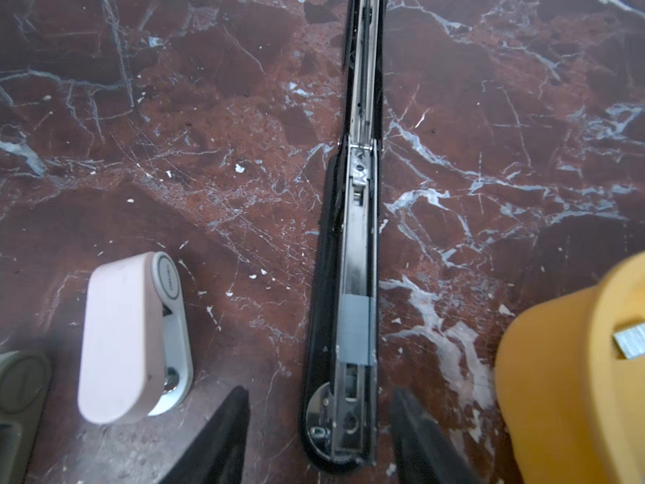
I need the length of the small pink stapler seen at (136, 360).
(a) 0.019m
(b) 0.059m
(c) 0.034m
(b)
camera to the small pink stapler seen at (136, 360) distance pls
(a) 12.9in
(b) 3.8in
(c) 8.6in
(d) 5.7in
(b)
